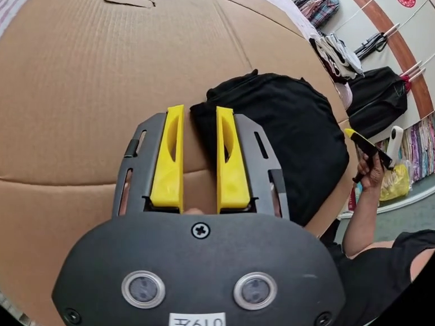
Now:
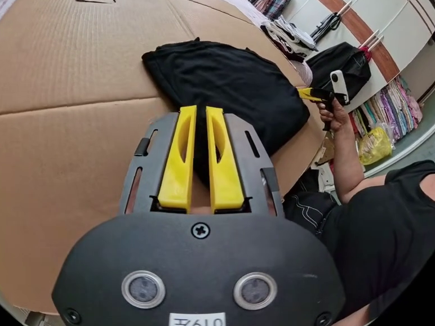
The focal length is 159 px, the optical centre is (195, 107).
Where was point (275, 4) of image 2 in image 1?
[321, 11]
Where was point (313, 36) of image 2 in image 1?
[357, 54]
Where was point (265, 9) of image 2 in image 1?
[311, 15]
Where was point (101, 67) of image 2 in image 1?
[134, 121]
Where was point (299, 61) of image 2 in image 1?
[343, 83]
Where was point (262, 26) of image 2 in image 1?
[311, 39]
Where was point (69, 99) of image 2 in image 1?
[93, 172]
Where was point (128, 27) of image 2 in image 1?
[170, 49]
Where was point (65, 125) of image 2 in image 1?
[91, 207]
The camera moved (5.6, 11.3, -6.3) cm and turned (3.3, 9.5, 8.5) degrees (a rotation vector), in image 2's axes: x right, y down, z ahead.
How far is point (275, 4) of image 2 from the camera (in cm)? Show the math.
In image 1: (321, 11)
Lens distortion: too large to triangulate
Depth ≈ 199.7 cm
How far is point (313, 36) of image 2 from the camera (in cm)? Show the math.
In image 1: (357, 54)
Lens distortion: too large to triangulate
Depth ≈ 175.0 cm
